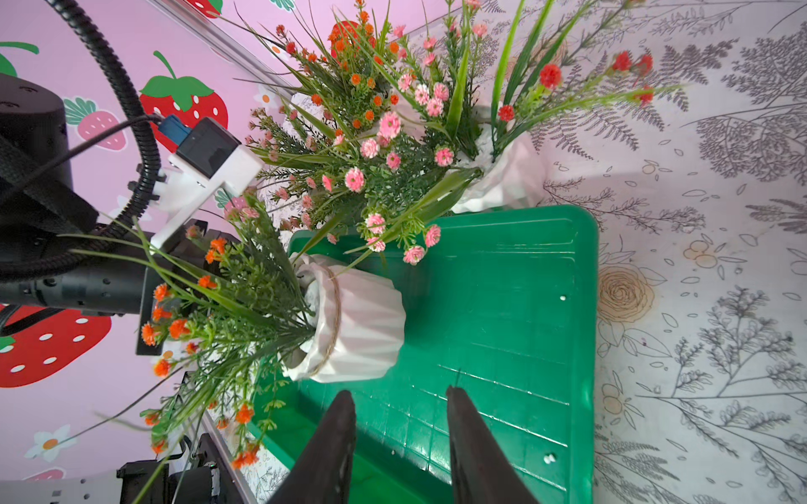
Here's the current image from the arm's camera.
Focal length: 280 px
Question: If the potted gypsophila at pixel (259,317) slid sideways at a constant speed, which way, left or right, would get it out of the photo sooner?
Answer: Left

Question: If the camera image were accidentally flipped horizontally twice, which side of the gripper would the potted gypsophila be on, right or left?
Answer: Left

